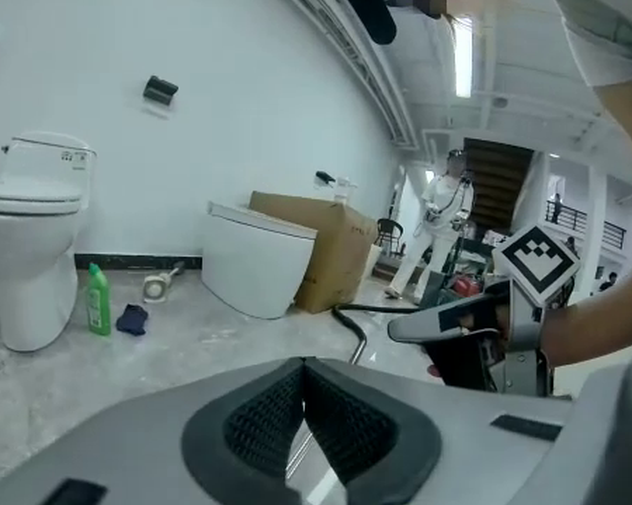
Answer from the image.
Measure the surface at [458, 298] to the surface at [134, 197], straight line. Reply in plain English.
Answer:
A straight line from the surface at [458, 298] to the surface at [134, 197] would be 1.882 m long.
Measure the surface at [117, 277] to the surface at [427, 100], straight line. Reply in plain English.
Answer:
A straight line from the surface at [117, 277] to the surface at [427, 100] would be 4.312 m long.
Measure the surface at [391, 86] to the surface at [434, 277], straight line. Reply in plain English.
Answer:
A straight line from the surface at [391, 86] to the surface at [434, 277] would be 2.569 m long.
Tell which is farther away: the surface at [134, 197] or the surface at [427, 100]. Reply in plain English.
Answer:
Comparing how far the surface at [134, 197] and the surface at [427, 100] are from the camera, the farther is the surface at [427, 100].
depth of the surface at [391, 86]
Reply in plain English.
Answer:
From where the picture was taken, the surface at [391, 86] is about 2.324 m away.
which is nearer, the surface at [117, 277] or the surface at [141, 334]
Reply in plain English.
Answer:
Between the surface at [117, 277] and the surface at [141, 334], the lens is nearest to the surface at [141, 334].
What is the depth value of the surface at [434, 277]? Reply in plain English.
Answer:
From the lens, the surface at [434, 277] is about 1.316 m away.
